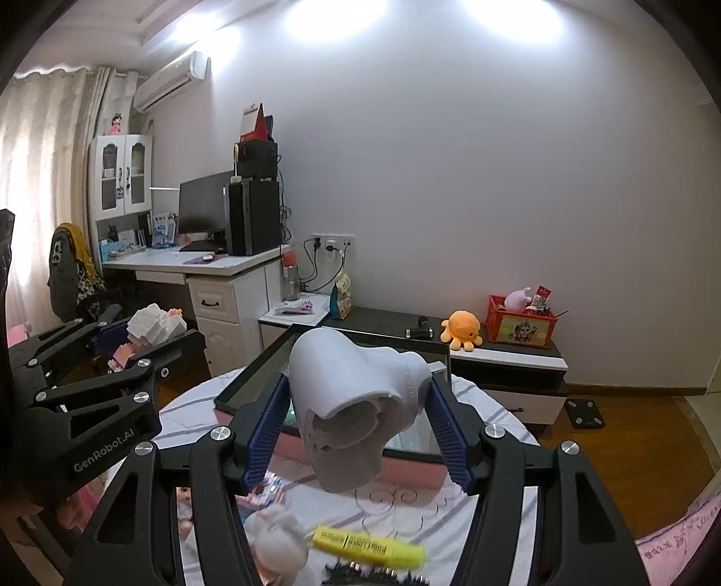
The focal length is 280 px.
closer to camera (pixel column 443, row 95 vs pixel column 214, row 423): pixel column 214, row 423
pixel column 330, row 486 distance from lens (mm): 99
viewer distance to pixel column 457, row 366 (mm): 1096
viewer distance to pixel column 502, row 371 (mm): 1068
